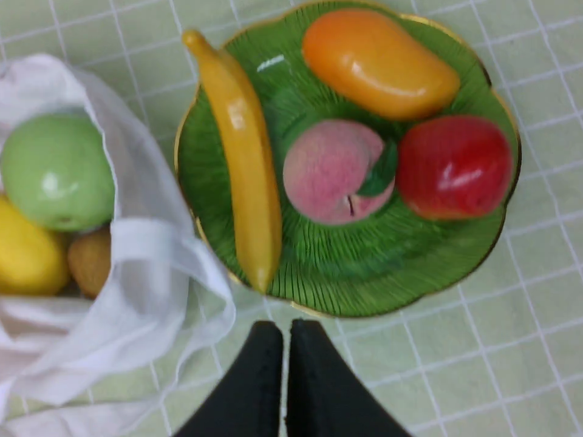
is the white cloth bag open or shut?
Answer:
it's open, you can see what's inside.
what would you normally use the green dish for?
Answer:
it's normally used for holding or serving food.
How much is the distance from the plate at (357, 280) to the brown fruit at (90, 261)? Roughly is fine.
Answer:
roughly 8 in
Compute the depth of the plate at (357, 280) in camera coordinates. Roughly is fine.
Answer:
roughly 16 in
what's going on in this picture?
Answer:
a gripper is above a tiled surface with some toy-looking fruit on a green dish and more fruit in a white cloth bag.
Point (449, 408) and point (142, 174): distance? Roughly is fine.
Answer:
roughly 11 in
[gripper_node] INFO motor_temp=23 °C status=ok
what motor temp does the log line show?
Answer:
the motor temp is 23 °C.
